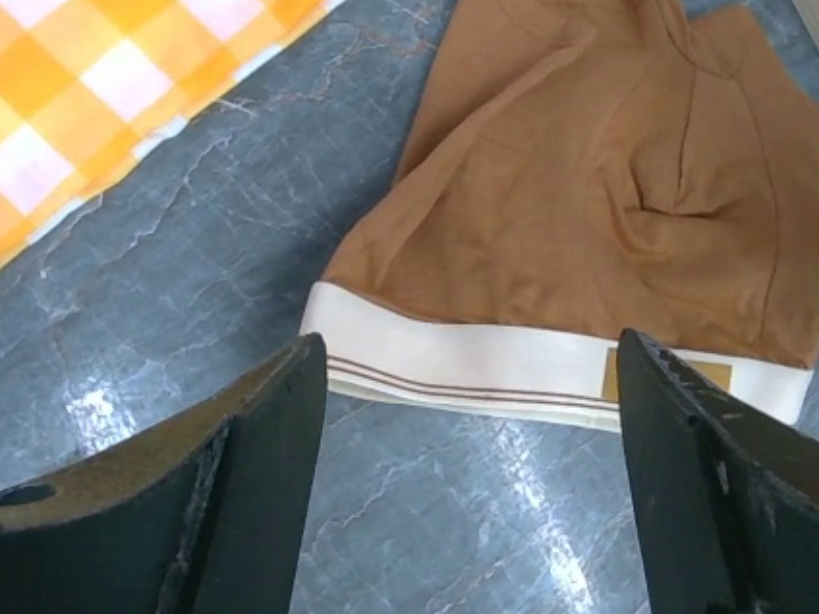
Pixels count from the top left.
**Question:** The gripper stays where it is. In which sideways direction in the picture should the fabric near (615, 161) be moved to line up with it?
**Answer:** Left

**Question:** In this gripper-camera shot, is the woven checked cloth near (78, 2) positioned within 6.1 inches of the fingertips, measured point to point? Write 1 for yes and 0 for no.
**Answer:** 0

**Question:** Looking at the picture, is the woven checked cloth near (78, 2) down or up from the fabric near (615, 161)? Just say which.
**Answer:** Up

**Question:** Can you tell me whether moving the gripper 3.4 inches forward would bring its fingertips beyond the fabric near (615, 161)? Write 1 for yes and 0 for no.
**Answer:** 0

